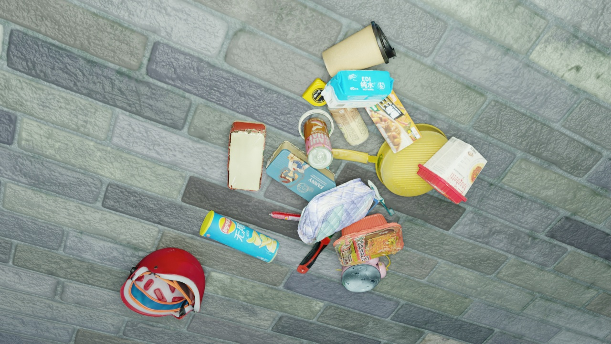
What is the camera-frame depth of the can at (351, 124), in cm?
103.3
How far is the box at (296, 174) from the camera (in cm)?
109.9
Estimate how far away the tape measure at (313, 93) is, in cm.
100.7
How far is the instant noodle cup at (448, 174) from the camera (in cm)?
105.0
